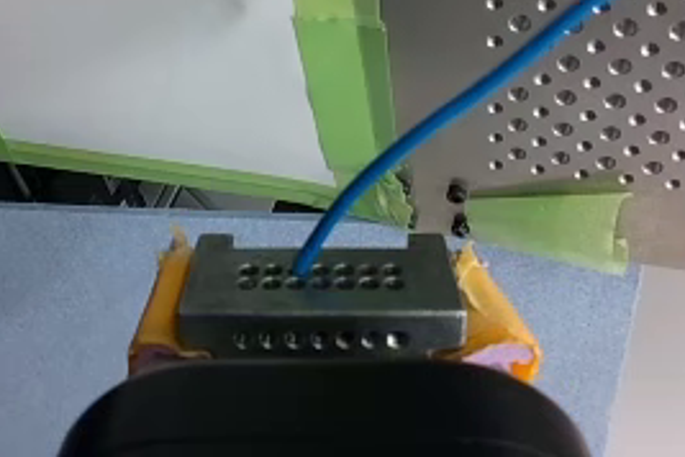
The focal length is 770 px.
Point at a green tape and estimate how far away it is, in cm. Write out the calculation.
Position in the image: (558, 227)
Opposite edges: (473, 233), (617, 233)
Size in pixels = 617 - 473 = 144 px
Real size ~ 7.4 cm
Distance from the camera = focal length * real size / size in pixels = 770 * 7.4 / 144 = 39.6 cm
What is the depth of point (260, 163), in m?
0.454
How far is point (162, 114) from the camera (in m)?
0.446
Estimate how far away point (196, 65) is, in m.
0.404
